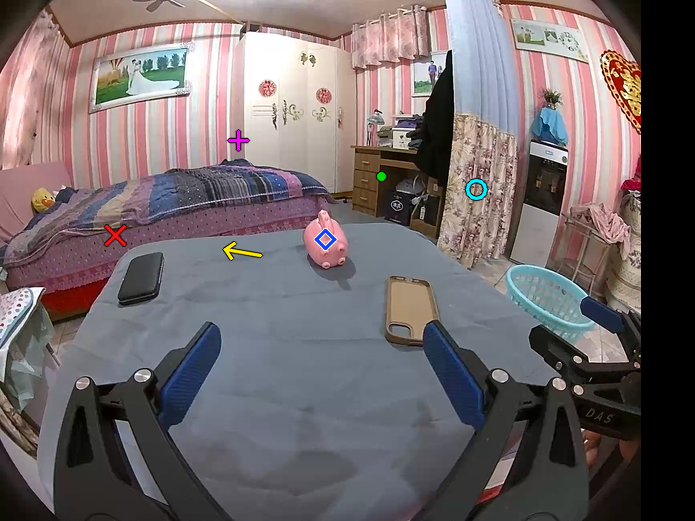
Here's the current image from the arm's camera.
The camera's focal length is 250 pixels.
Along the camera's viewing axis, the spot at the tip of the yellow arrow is 0.492 m out.
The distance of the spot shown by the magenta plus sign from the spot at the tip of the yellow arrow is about 2.548 m.
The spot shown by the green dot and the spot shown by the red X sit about 2.307 m from each other.
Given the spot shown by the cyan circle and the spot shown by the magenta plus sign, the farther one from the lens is the spot shown by the magenta plus sign.
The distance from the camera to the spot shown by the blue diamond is 0.423 m.
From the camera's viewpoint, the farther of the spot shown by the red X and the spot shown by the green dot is the spot shown by the green dot.
